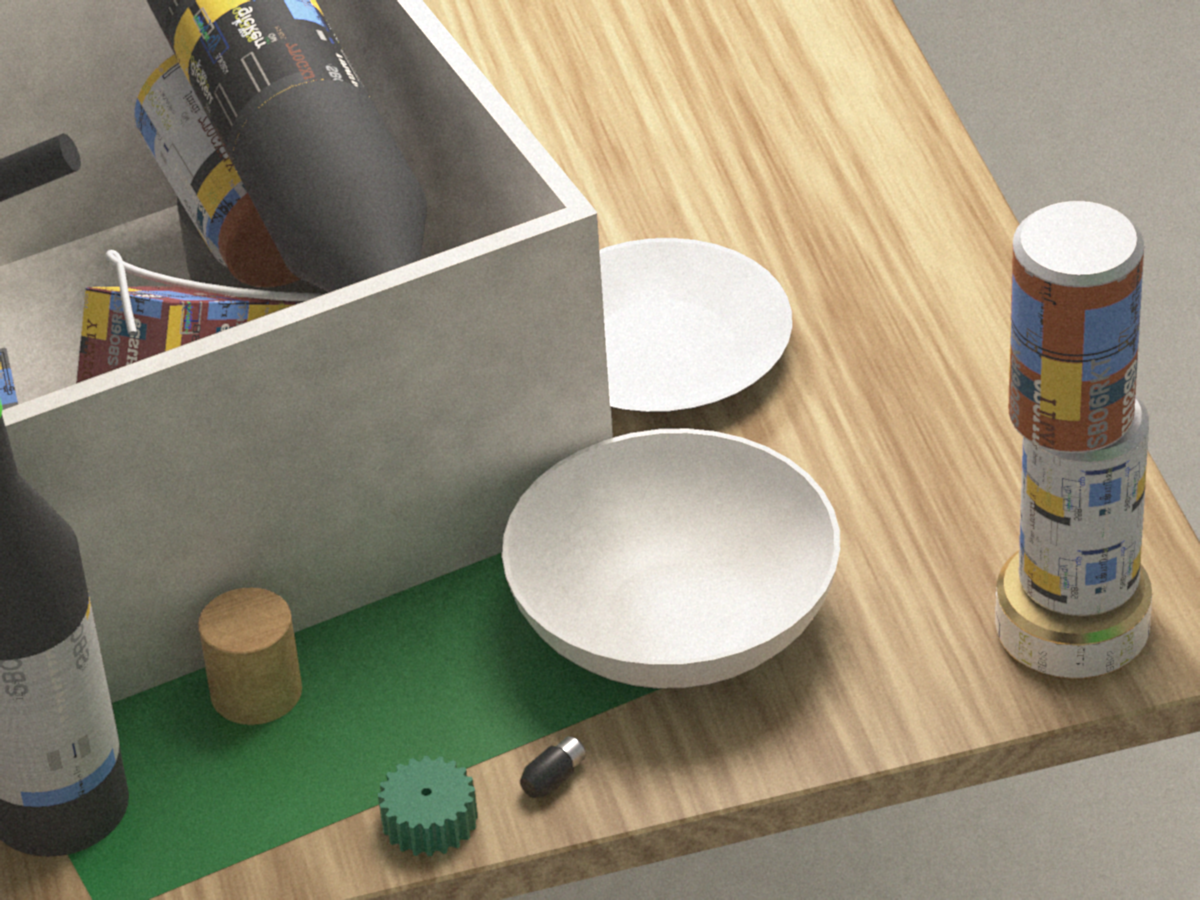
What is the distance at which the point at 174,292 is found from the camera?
2.141 m

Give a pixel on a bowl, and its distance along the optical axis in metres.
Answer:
(671, 556), 2.146 metres

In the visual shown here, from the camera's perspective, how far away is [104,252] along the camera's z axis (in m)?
2.378

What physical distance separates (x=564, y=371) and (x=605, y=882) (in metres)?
1.143

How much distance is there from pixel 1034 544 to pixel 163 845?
49.3 centimetres

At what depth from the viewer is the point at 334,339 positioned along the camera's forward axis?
2004 millimetres

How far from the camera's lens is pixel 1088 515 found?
199.6 centimetres

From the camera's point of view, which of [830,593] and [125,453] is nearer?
[125,453]

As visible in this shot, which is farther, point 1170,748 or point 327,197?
point 1170,748

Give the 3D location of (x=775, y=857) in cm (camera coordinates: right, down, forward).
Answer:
(14.8, 34.3, 317.7)

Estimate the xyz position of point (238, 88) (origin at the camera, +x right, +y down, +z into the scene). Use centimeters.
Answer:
(-20.6, -20.6, 215.4)

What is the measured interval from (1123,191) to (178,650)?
1911 millimetres

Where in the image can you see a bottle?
(300, 135)

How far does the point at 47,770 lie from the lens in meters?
1.965

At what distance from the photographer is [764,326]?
2.274m

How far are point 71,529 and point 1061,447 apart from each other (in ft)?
1.680

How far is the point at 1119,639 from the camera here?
204.8cm

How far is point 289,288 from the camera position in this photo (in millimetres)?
2318

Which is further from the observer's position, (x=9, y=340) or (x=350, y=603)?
(x=9, y=340)
